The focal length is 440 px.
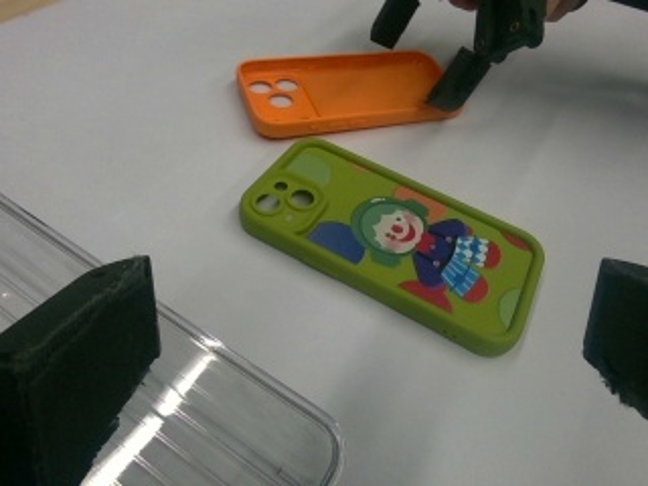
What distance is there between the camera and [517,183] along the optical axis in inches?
10.89

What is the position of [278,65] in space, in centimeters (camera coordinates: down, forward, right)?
(-12.7, 31.5, -3.3)

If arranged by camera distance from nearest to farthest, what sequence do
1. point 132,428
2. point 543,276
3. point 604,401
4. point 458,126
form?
1. point 132,428
2. point 604,401
3. point 543,276
4. point 458,126

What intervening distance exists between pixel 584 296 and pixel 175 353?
0.669 feet

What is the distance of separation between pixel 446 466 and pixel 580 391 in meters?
0.074

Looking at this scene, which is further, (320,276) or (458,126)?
(458,126)

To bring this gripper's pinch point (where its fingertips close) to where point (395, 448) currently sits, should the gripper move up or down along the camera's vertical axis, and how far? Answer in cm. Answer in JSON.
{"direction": "down", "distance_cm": 7.3}

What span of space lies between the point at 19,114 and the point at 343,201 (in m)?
0.209

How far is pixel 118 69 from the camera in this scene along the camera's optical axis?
0.310m

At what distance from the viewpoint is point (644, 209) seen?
0.274 meters

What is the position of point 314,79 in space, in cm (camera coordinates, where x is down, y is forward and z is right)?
(-11.8, 31.8, -0.7)

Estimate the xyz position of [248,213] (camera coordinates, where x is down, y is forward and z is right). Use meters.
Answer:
(-0.015, 0.222, -0.038)

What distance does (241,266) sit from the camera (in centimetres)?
21.7

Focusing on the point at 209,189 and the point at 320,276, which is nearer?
the point at 320,276

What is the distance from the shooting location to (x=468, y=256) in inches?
8.62

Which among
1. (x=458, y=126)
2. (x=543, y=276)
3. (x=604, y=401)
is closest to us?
(x=604, y=401)

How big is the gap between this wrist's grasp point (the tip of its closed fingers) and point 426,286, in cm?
10.0

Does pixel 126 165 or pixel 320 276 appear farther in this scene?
pixel 126 165

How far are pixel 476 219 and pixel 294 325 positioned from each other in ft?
0.372

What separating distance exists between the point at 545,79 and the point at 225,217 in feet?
0.958

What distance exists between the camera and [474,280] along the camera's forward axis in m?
0.210

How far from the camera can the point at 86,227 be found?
22.4 centimetres

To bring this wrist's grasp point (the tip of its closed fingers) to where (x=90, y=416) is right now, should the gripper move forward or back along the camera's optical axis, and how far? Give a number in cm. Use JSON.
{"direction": "back", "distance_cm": 4.7}

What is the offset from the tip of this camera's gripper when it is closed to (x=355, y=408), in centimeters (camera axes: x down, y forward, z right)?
(6.0, 6.6, 0.1)

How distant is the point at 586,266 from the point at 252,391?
7.49 inches

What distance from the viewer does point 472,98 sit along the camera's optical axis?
33.0 cm

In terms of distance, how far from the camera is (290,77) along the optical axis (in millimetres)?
316
